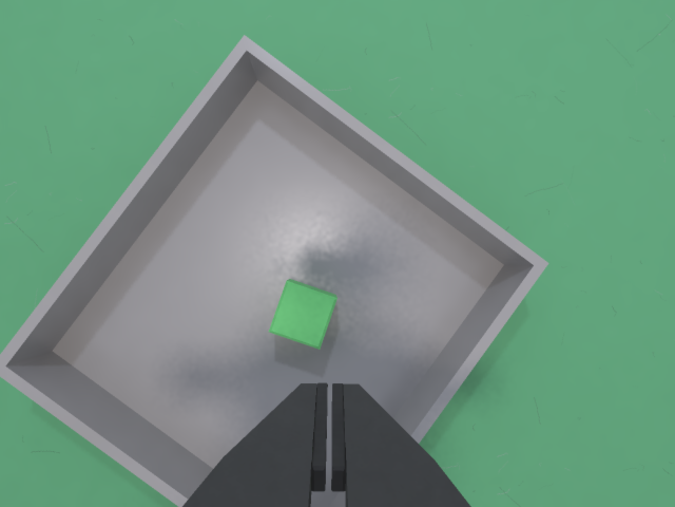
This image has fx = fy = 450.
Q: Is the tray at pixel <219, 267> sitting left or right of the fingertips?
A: Easy: left.
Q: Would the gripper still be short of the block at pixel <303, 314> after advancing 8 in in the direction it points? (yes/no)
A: no
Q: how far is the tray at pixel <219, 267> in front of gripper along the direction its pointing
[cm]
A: 10.8 cm forward.
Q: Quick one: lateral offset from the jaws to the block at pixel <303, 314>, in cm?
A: 1.2 cm left.
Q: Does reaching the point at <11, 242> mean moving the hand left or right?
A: It's left for the point at <11, 242>.
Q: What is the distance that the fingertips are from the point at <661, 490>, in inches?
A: Distance is 8.2 in.
